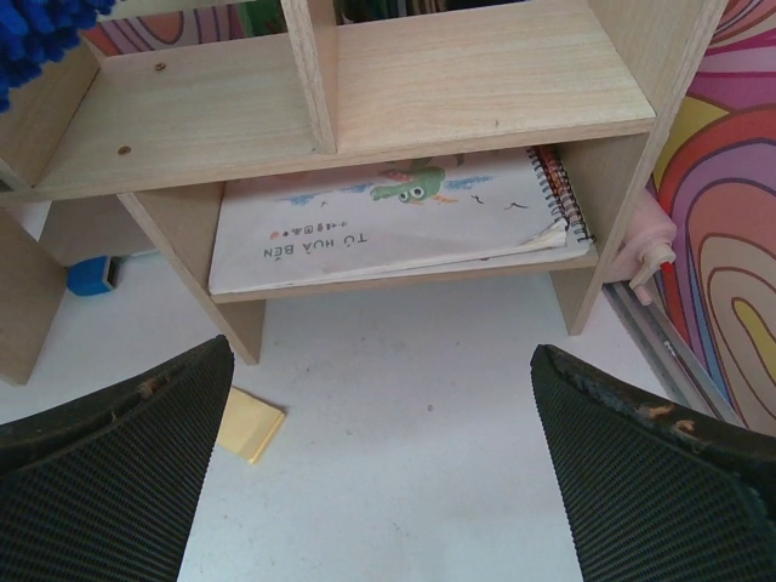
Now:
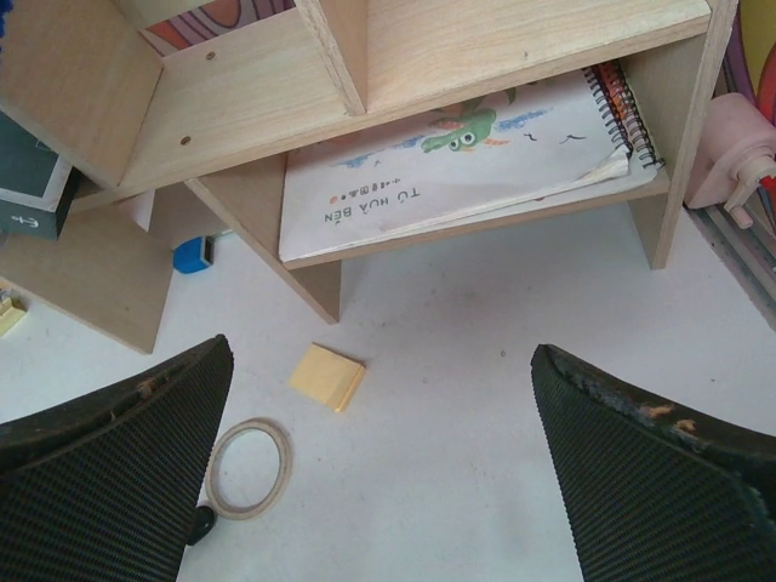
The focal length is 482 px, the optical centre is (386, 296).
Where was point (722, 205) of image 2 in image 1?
[627, 282]
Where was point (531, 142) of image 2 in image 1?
[478, 204]
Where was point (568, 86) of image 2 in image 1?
[511, 159]
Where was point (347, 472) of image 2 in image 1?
[257, 531]
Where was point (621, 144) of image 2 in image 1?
[560, 218]
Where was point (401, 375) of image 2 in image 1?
[324, 425]
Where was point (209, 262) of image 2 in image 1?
[111, 285]
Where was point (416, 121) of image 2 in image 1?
[366, 169]
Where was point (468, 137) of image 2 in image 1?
[417, 191]
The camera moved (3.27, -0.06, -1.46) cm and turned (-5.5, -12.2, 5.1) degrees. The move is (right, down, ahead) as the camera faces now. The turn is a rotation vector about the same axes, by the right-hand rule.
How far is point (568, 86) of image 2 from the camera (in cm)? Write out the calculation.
In image 1: (511, 159)
Lens distortion: small
Corrected for the turn = (511, 159) rotated by (5.5, 12.2, -5.1) degrees = (619, 77)
Parallax in x = 619 - 568 = 51 px
Pixels from centre = 619 - 386 = 233 px
Depth = (focal length * move right - pixels from centre * move ahead) / parallax = (482 * 3.27 - 233 * (-1.46)) / 51 = (1576.14 - (-340.18)) / 51 = 1916.32 / 51 = 37.6 cm
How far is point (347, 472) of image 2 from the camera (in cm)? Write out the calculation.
In image 1: (257, 531)
Lens distortion: small
Corrected for the turn = (257, 531) rotated by (5.5, 12.2, -5.1) degrees = (383, 476)
Parallax in x = 383 - 347 = 36 px
Pixels from centre = 383 - 386 = -3 px
Depth = (focal length * move right - pixels from centre * move ahead) / parallax = (482 * 3.27 - (-3) * (-1.46)) / 36 = (1576.14 - 4.38) / 36 = 1571.76 / 36 = 43.7 cm
